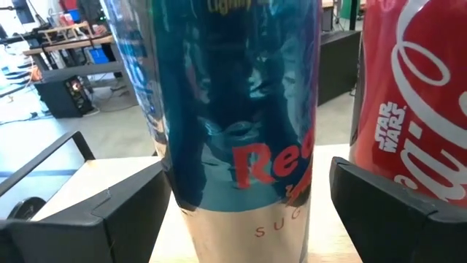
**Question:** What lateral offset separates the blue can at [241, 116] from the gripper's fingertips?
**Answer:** Left 0.8 centimetres.

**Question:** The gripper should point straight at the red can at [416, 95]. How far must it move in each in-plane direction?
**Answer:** Right 5.0 centimetres, up 4.0 centimetres.

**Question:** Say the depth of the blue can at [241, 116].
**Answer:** Roughly 5.9 centimetres.

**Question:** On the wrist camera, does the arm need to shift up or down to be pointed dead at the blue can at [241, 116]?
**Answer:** Up.

